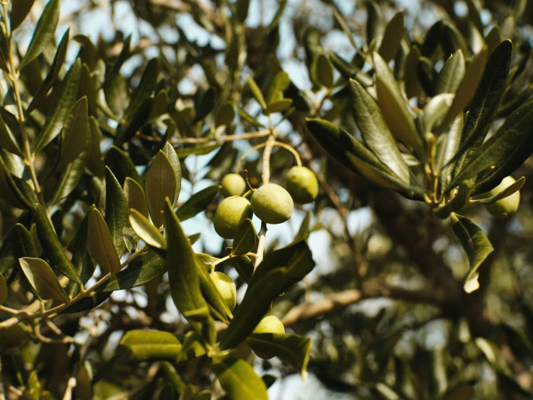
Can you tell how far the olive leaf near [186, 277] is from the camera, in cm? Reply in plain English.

I'd say 26 centimeters.

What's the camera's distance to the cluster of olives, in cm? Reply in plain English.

Around 33 centimeters.

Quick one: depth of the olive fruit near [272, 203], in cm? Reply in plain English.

The olive fruit near [272, 203] sits about 32 centimeters away.

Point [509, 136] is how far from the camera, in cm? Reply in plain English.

Point [509, 136] sits about 29 centimeters away.

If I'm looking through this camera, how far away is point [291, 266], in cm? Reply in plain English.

Roughly 27 centimeters.

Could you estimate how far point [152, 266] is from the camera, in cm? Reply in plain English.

It's 32 centimeters away.

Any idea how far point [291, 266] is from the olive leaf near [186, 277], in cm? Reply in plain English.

Estimated: 4 centimeters.

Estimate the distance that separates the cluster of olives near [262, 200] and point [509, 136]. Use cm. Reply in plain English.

They're about 11 centimeters apart.

